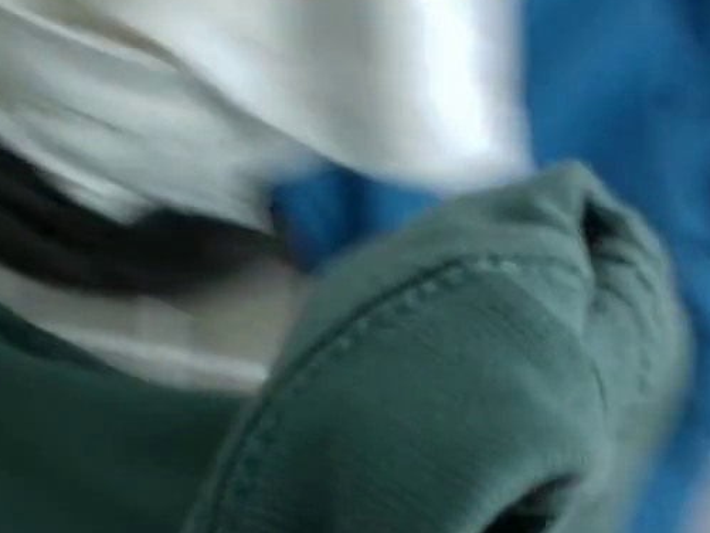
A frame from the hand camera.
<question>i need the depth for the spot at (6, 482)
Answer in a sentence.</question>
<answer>The range from the camera to the spot at (6, 482) is 0.302 m.</answer>
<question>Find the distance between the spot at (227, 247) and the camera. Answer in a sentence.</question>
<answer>The camera depth at the spot at (227, 247) is 0.342 m.</answer>
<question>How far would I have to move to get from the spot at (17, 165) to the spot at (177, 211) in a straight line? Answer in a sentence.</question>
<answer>The distance from the spot at (17, 165) to the spot at (177, 211) is 0.043 m.</answer>
